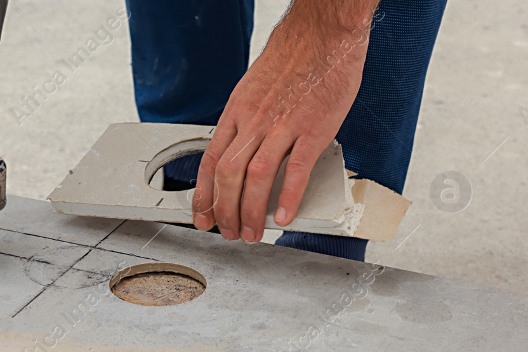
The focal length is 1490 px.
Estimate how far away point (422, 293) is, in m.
1.120
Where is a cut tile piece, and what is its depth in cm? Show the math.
Position in the image: (163, 143)
Edges: (72, 170), (407, 207)
Size in pixels = sqrt((407 - 72)^2 + (207 - 170)^2) = 337 px
True size: about 27.4 cm
Depth = focal length * true size / size in pixels = 1490 * 27.4 / 337 = 121.1 cm
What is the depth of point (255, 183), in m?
1.146
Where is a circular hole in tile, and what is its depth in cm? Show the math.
Position in the image: (158, 285)
Edges: (109, 285), (207, 283)
Size in pixels = sqrt((207 - 109)^2 + (285 - 283)^2) = 98 px
True size: about 7.5 cm
Depth = focal length * true size / size in pixels = 1490 * 7.5 / 98 = 114.0 cm
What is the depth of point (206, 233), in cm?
121.1
